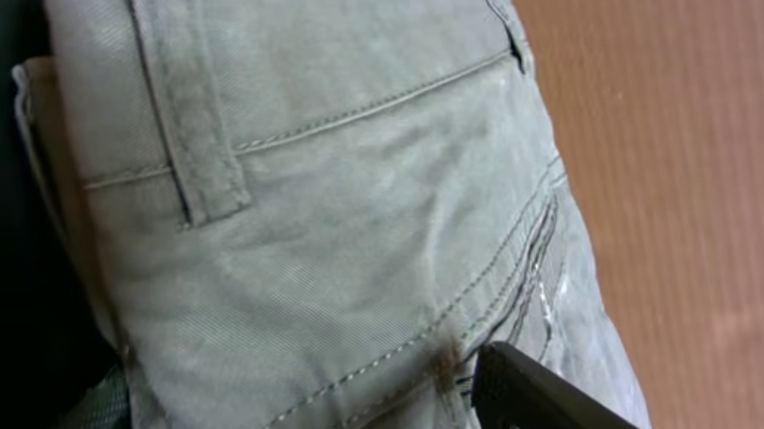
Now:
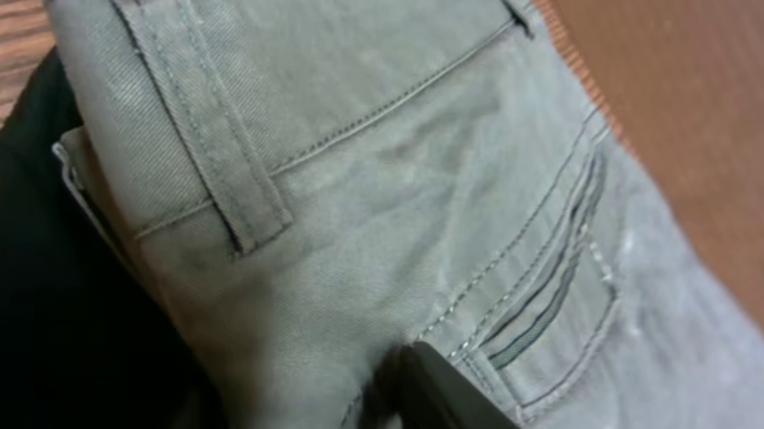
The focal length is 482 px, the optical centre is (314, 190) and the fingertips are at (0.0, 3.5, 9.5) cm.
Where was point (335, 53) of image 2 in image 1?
[344, 36]
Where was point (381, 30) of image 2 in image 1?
[397, 21]
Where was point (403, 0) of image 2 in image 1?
out of view
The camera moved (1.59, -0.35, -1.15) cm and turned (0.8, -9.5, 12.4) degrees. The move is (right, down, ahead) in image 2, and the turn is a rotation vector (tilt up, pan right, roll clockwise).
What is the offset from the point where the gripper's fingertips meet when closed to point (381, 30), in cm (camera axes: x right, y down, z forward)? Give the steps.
Same point in image 1: (397, 21)
Lens distortion: small
Without the rotation = (397, 21) rotated by (-0.8, 9.5, -12.4) degrees = (442, -1)
Shift in x = 442 - 381 = 61 px
Pixels from centre = 442 - 314 = 128 px
Depth = (focal length * move right - pixels from centre * move ahead) / shift = (482 * 1.59 - 128 * (-1.15)) / 61 = (766.38 - (-147.2)) / 61 = 913.58 / 61 = 15.0 cm
Right of the camera = (x - centre x) * depth / focal length = (381 - 314) * 15.0 / 482 = 2.1 cm
Down from the camera = (y - centre y) * depth / focal length = (30 - 190) * 15.0 / 482 = -5.0 cm
From the fingertips = (right, down, depth) - fingertips = (2.1, -5.0, 15.0) - (0.0, 3.5, 9.5) = (2.1, -8.5, 5.5) cm
Between the fingers? no
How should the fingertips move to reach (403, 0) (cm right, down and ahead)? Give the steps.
Same point in image 1: out of view, so can't triangulate
Depth by eye: about 15.4 cm
Right of the camera = (x - centre x) * depth / focal length = (403 - 314) * 15.4 / 482 = 2.8 cm
Down from the camera = (y - centre y) * depth / focal length = (0 - 190) * 15.4 / 482 = -6.1 cm
From the fingertips = (right, down, depth) - fingertips = (2.8, -6.1, 15.4) - (0.0, 3.5, 9.5) = (2.8, -9.6, 5.9) cm
Between the fingers? no
